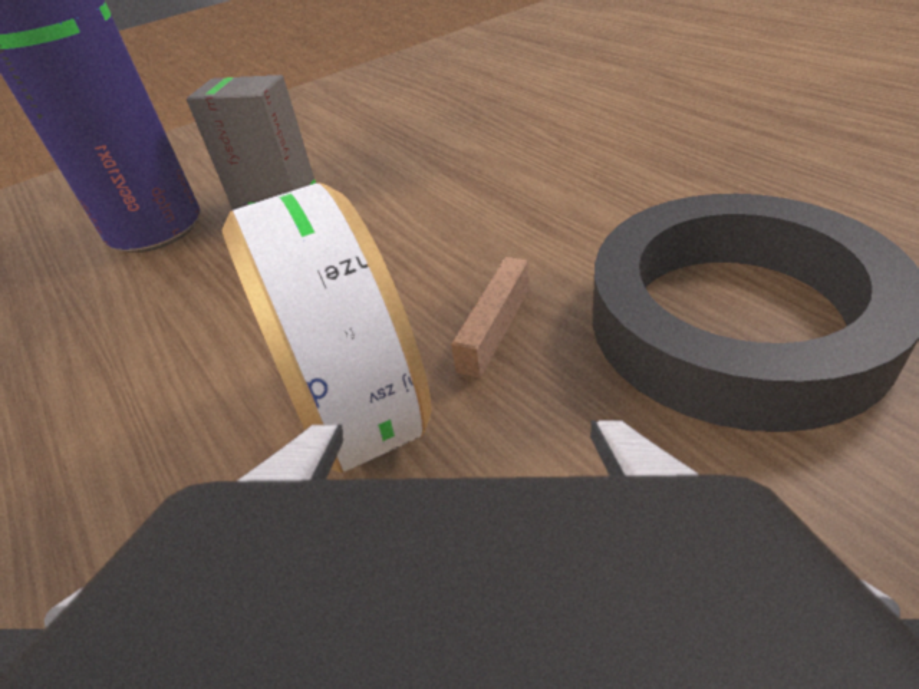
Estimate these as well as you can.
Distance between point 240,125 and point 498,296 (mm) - 162 mm
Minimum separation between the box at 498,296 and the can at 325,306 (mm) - 22 mm
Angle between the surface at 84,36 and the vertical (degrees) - 0 degrees
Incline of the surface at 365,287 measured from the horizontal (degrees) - 42 degrees
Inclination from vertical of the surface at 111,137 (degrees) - 0 degrees
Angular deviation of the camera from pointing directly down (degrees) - 47 degrees
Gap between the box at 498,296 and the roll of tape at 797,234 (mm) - 28 mm
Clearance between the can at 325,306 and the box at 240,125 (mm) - 107 mm
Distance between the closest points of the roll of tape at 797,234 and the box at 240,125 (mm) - 167 mm
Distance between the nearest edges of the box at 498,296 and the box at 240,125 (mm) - 130 mm
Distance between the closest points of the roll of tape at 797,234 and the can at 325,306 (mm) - 72 mm
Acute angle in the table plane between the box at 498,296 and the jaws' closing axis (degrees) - 66 degrees
